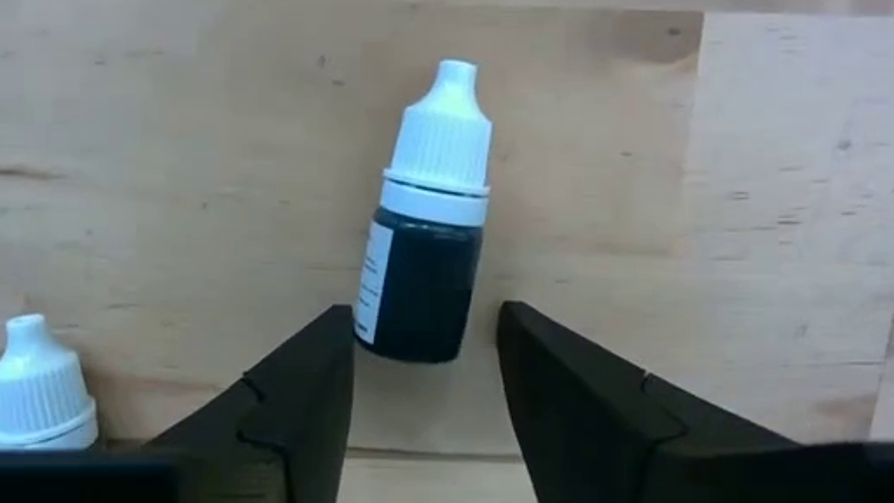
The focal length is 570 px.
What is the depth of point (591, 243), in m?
0.100
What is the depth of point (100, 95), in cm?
9.6
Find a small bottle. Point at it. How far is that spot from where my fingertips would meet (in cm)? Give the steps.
Where the fingertips would meet: at (439, 334), depth ≈ 10.9 cm
Small bottle: at (428, 220), depth ≈ 8.5 cm
Ahead = object depth - fingertip depth = 8.5 - 10.9 = -2.4 cm
Right of the fingertips ≈ -0.4 cm
Down from the fingertips ≈ -2.1 cm
Straight-line distance = √(ahead² + right² + down²) = √((-2.4)² + (-0.4)² + (-2.1)²) = 3.2 cm
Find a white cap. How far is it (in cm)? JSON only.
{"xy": [44, 407], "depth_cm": 9.4}
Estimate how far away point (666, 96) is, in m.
0.094
